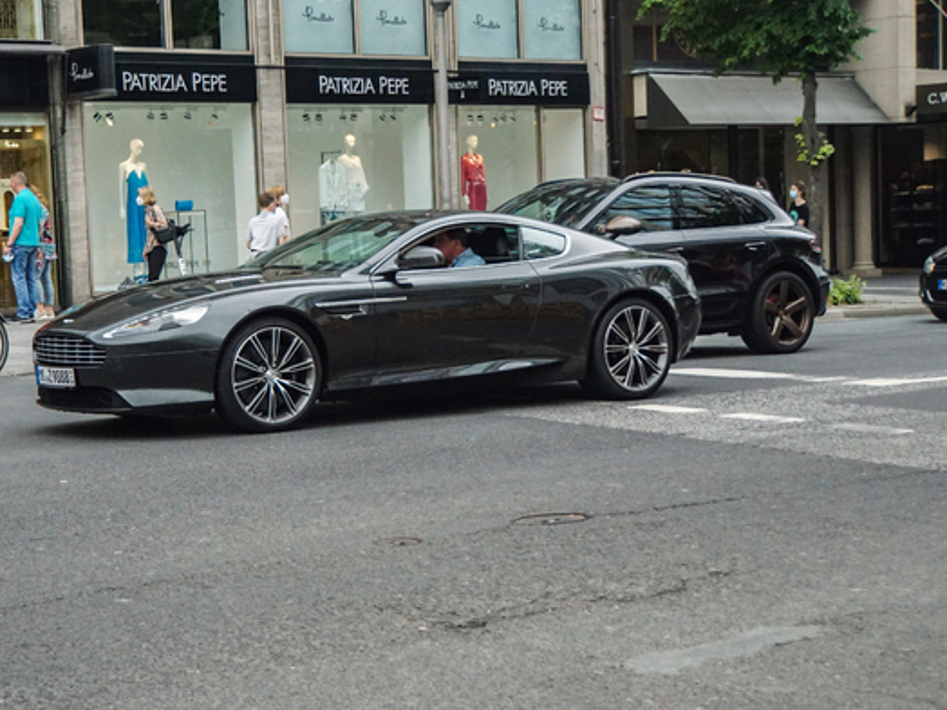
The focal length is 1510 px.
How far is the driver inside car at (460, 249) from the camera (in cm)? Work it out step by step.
Endpoints: (446, 230), (469, 267)
Physical size ≈ 30.0 cm
Size in pixels = √((469 - 446)² + (267 - 230)²) = 44 px
Distance = focal length · physical size / size in pixels = 1510 · 30.0 / 44 = 1029.5 cm
